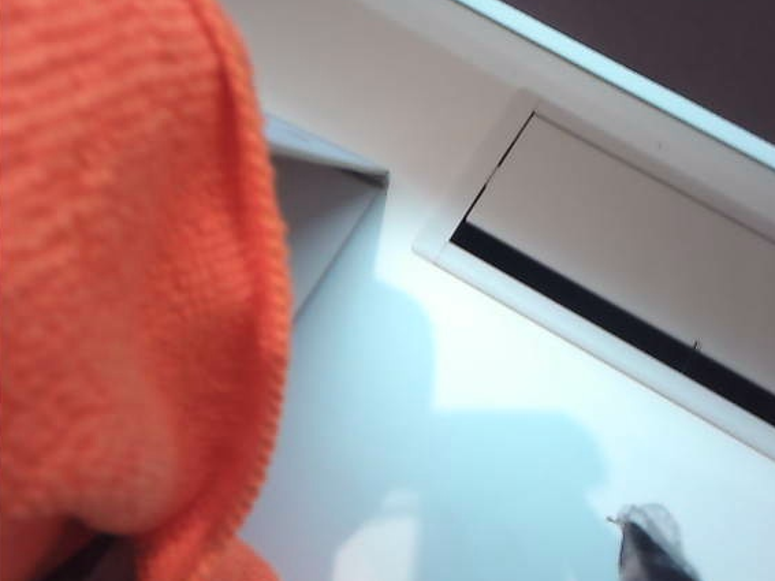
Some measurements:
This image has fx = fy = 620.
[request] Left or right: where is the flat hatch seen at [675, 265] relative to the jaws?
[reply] right
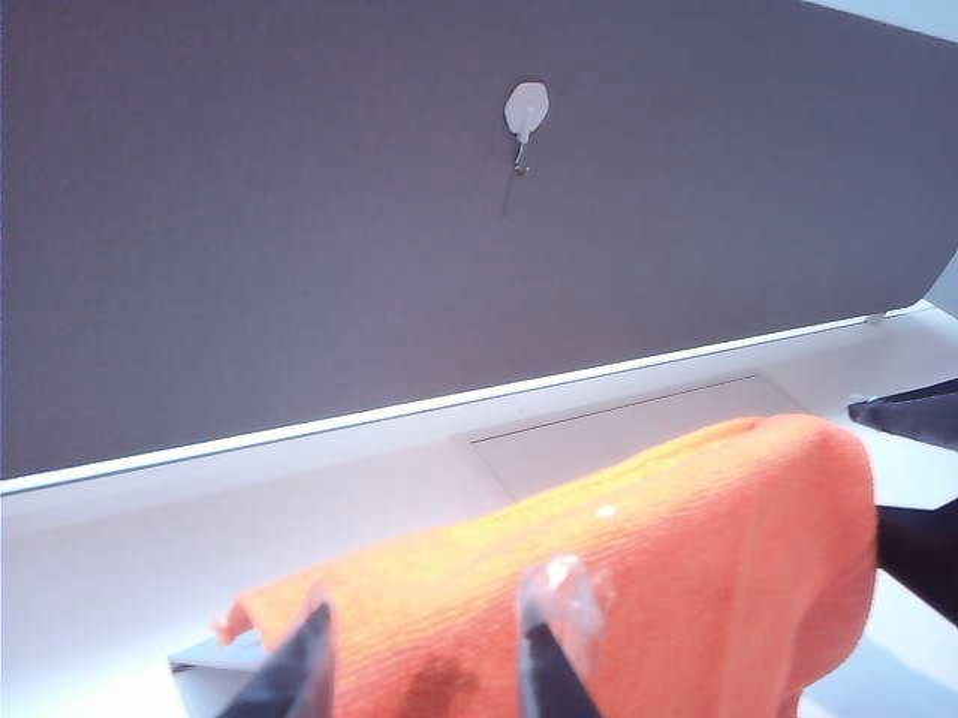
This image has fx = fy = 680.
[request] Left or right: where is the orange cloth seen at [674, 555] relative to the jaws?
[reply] right
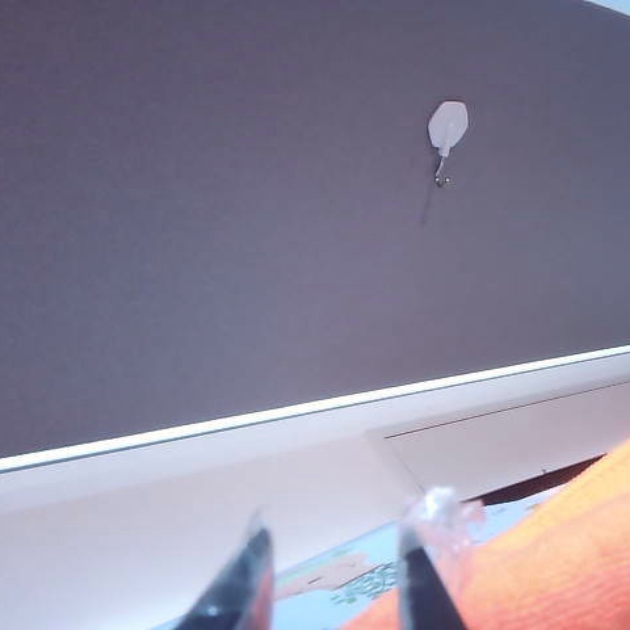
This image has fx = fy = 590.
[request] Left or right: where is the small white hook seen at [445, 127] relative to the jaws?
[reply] right
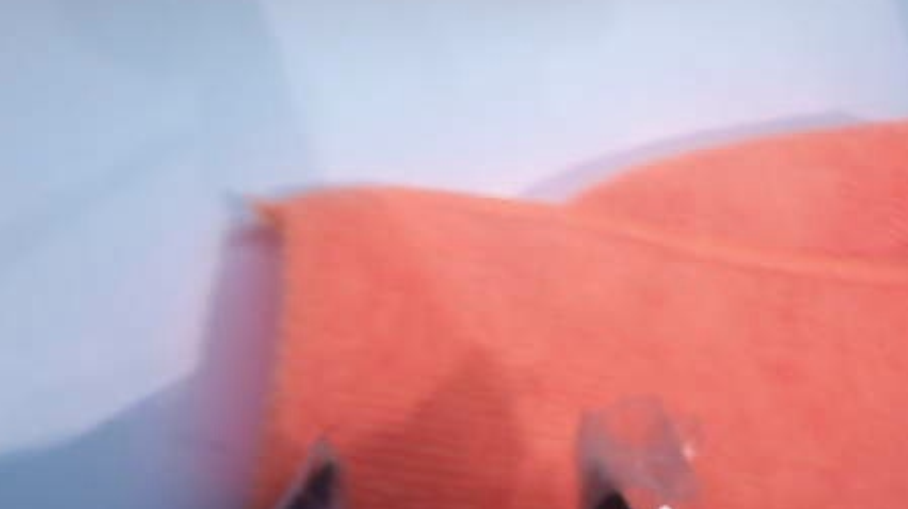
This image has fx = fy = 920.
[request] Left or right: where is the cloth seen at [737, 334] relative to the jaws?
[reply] right
